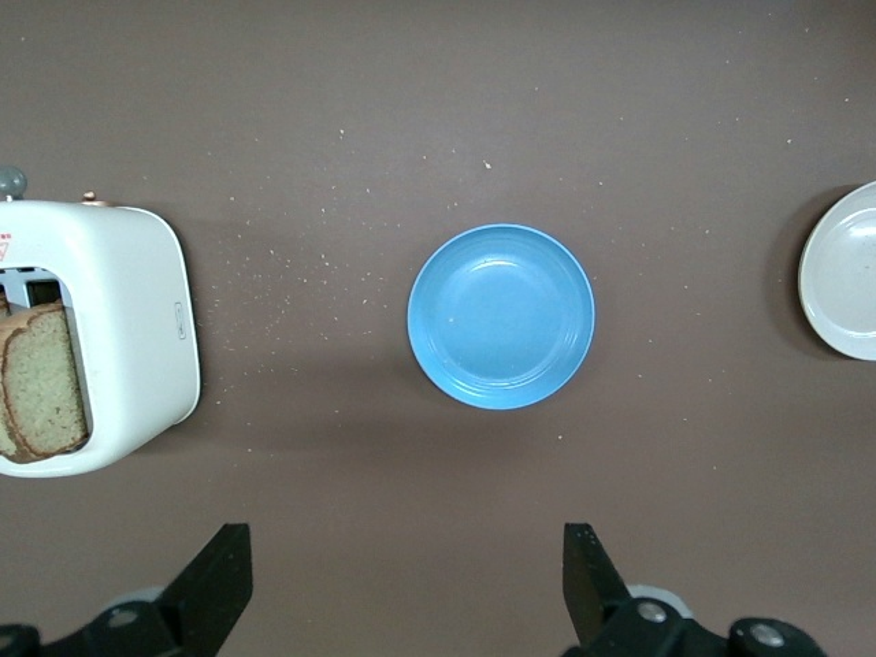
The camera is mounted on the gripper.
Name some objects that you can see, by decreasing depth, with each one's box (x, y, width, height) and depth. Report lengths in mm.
- blue plate: [408, 224, 187, 185]; 575 mm
- white plate: [799, 182, 77, 178]; 565 mm
- white toaster: [0, 196, 200, 282]; 432 mm
- bread slice: [0, 301, 88, 162]; 379 mm

